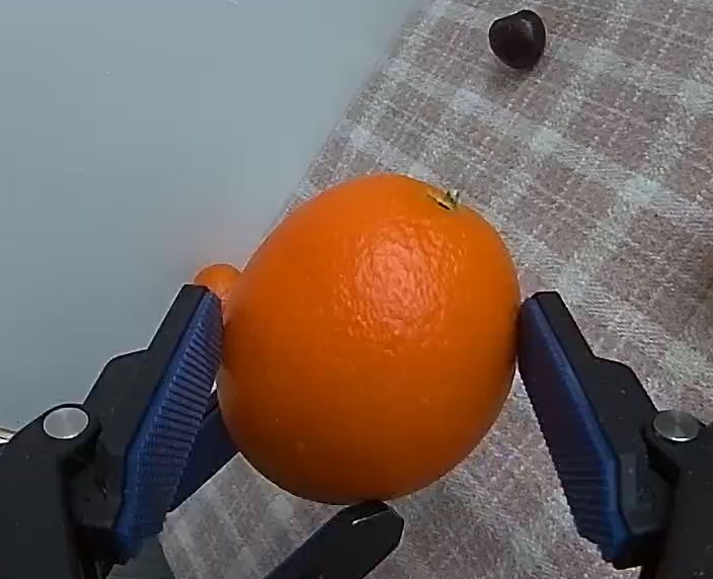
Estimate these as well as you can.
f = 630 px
(1) Please report the distance between the lens and the spot at pixel (292, 177).
Solution: 13.5in.
(2) Is the spot at pixel (42, 363) nearer to the point the photo was taken from than the spot at pixel (433, 282)? Write 1 for yes and 0 for no.
Solution: 0
(3) Check: the spot at pixel (123, 474) nearer than 2in to camera? Write 1 for yes and 0 for no.
Solution: 0
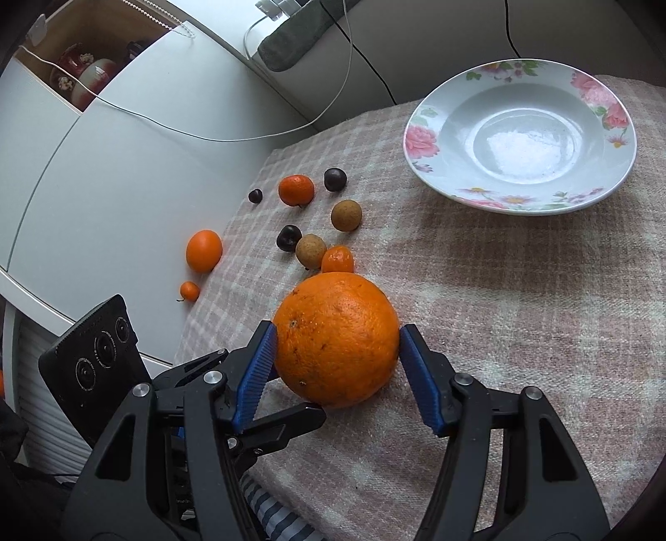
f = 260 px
(4) Please report the distance between the lens and the spot at pixel (195, 145).
Solution: 15.5in.
(5) Is the spot at pixel (431, 99) nearer to the point the photo was taken from than the spot at pixel (235, 200)? Write 1 for yes and 0 for no.
Solution: 1
(6) Check: the spot at pixel (498, 283) nearer than 9.5in to camera? Write 1 for yes and 0 for no.
Solution: 1
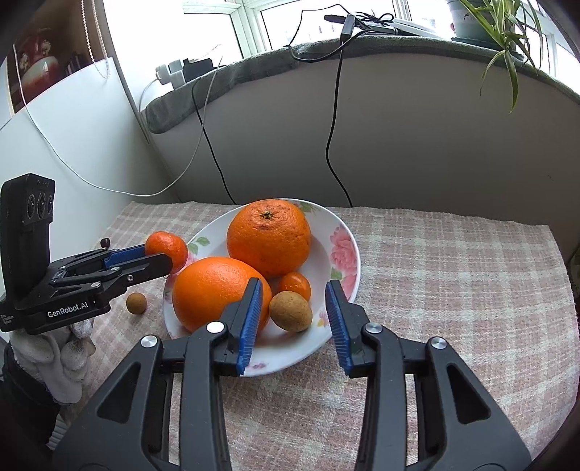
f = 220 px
(7) Please report the distance between the lens and the spot at pixel (331, 292).
Solution: 4.1in.
(8) Is the spot at pixel (210, 152) nearer to the point the photo was taken from than the spot at pixel (108, 273)? Write 1 for yes and 0 for no.
Solution: 0
(9) Check: the spot at pixel (206, 233) nearer than 20in to camera? Write 1 for yes and 0 for no.
Solution: 1
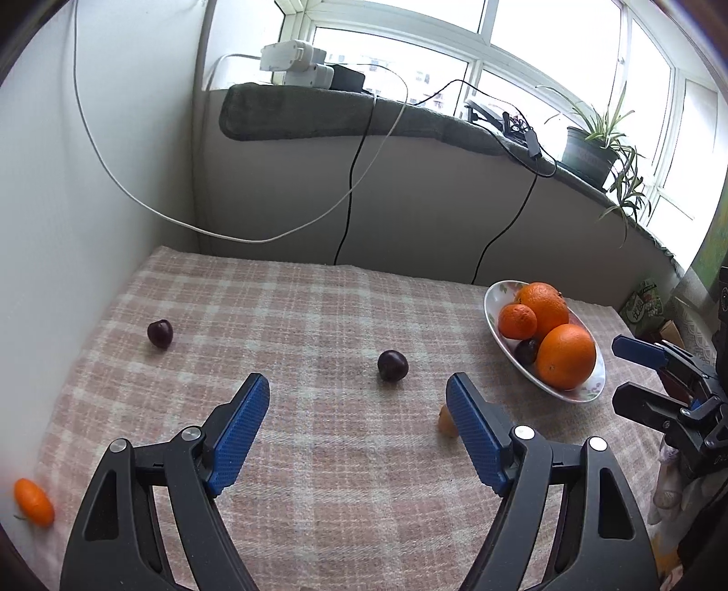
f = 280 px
(10) Please report the distance between the lens and the spot at pixel (431, 170).
Solution: 14.5in.
(11) Is the spot at pixel (432, 377) nearer to the point the photo was taken from than the spot at pixel (465, 164)? Write 1 for yes and 0 for no.
Solution: 1
(12) Check: the spot at pixel (482, 241) nearer than 7.6in to camera? Write 1 for yes and 0 for no.
Solution: 0
